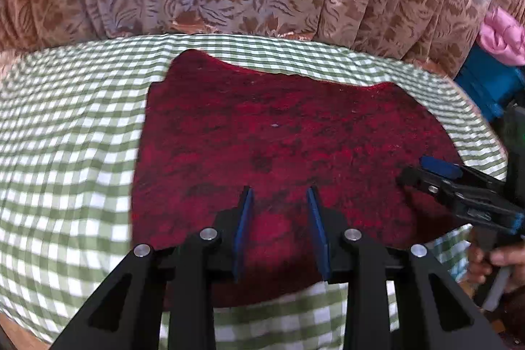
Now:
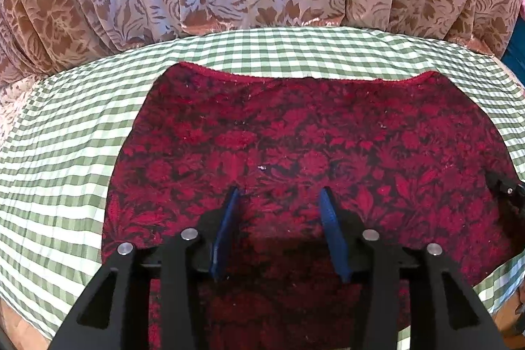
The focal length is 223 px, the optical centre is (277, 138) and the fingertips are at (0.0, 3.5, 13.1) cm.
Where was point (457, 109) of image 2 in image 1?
[413, 115]
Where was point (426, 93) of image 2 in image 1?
[387, 100]
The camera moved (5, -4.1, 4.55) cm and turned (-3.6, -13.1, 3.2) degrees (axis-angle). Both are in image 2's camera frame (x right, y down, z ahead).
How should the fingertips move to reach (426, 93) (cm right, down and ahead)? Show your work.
Same point in image 1: (387, 100)
Lens distortion: too large to triangulate
Estimated depth ~ 21.2 cm
Right of the camera ~ 17.2 cm
Down from the camera ~ -5.1 cm
Offset = (right, down, depth) - fingertips = (17.2, -5.1, 21.2) - (0.0, 3.5, 13.1) = (17.2, -8.6, 8.1) cm
Would closing now pinch that exact spot? no
